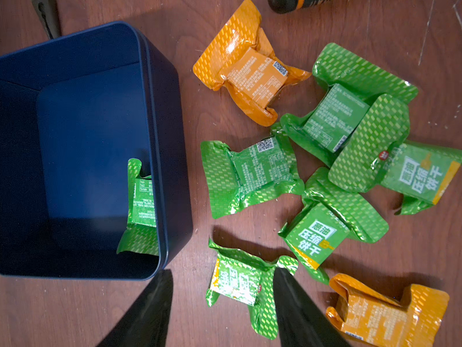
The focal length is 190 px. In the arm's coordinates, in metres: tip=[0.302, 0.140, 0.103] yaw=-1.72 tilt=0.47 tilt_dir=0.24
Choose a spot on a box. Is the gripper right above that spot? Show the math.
Box: at (172, 150)
Going straight down, the gripper lands at: (246, 225)
Error right in the picture ≈ -0.061 m
Error up in the picture ≈ 0.066 m
Picture right, in the arm's axes = (cos(yaw), sin(yaw)) = (cos(-1.72), sin(-1.72)) = (-0.149, -0.989)
Picture up, in the arm's axes = (-sin(yaw), cos(yaw)) = (0.989, -0.149)
Move = error right × picture right + error up × picture up = -0.061 × (-0.149, -0.989) + 0.066 × (0.989, -0.149) = (0.074, 0.050) m
Target = tip + move = (0.302, 0.140) + (0.074, 0.050) = (0.376, 0.190) m
Length of the move = √(0.074² + 0.050²) = 0.089 m
Lined up (within 0.02 m)? 0.089 ≥ 0.02, so no
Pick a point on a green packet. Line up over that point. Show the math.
Green packet: at (238, 285)
Going straight down, the gripper lands at: (246, 225)
Error right in the picture ≈ -0.004 m
Error up in the picture ≈ -0.044 m
Picture right, in the arm's axes = (cos(yaw), sin(yaw)) = (cos(-1.72), sin(-1.72)) = (-0.149, -0.989)
Picture up, in the arm's axes = (-sin(yaw), cos(yaw)) = (0.989, -0.149)
Move = error right × picture right + error up × picture up = -0.004 × (-0.149, -0.989) + (-0.044) × (0.989, -0.149) = (-0.043, 0.011) m
Target = tip + move = (0.302, 0.140) + (-0.043, 0.011) = (0.259, 0.151) m
Length of the move = √((-0.043)² + 0.011²) = 0.044 m
Lined up before moving (within 0.02 m)? 0.044 ≥ 0.02, so no
